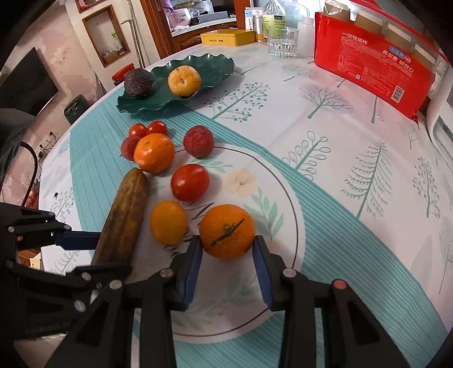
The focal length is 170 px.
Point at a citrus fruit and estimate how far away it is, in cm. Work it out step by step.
Pixel: (227, 226)
Edge pixels: (199, 231), (254, 231)
Span in pixels = 254 − 199 = 55 px
Real span ≈ 3.7 cm
Distance from the camera = focal length × real span / span in pixels = 170 × 3.7 / 55 = 11.4 cm
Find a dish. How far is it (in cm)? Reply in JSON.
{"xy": [214, 69], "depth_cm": 28.1}
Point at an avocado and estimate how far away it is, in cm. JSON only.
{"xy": [137, 79], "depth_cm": 24.1}
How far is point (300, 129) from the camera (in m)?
0.19
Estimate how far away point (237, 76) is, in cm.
27.2
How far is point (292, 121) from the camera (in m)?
0.20
